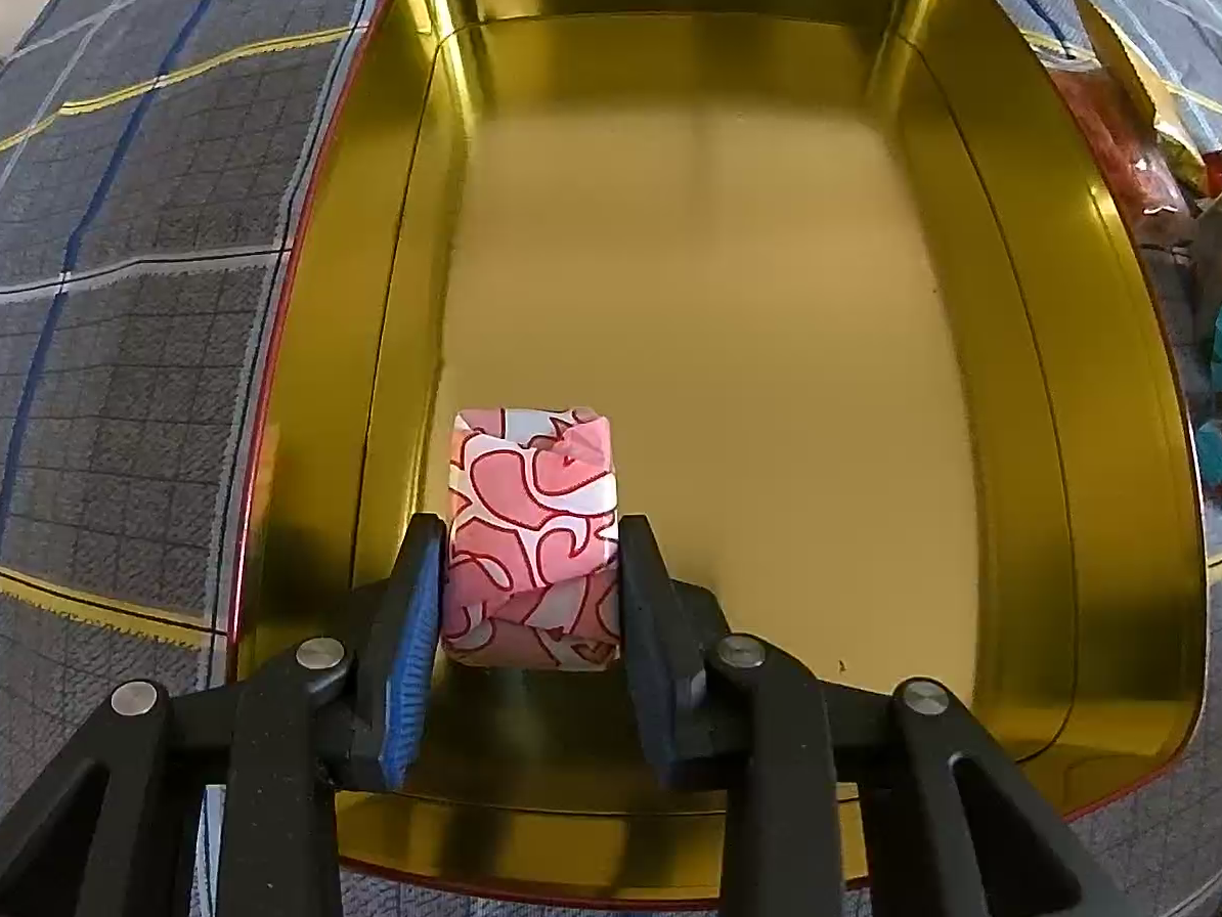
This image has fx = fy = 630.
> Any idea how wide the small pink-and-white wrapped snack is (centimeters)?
2.9 cm
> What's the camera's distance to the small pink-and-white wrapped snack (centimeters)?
10.6 cm
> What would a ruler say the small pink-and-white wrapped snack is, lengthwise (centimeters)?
4.7 cm
